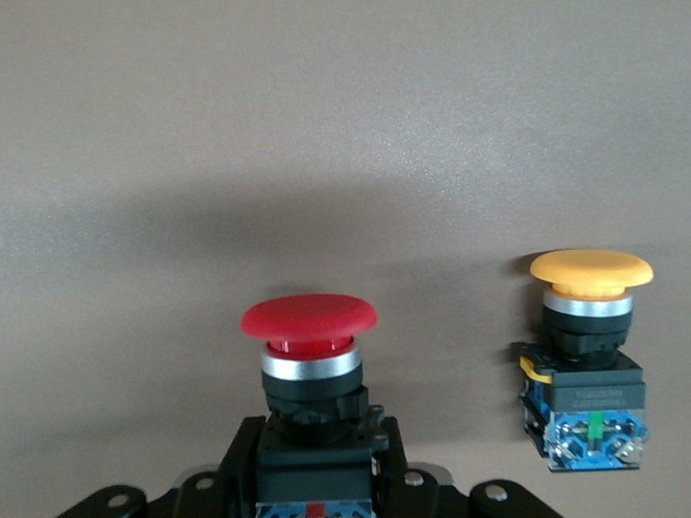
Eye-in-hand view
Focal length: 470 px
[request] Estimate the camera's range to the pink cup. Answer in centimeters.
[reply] not in frame
[request] Distance, point x=607, y=273 to the orange-capped button at pixel x=589, y=356 (centimeters)?
[reply] 3.0 cm
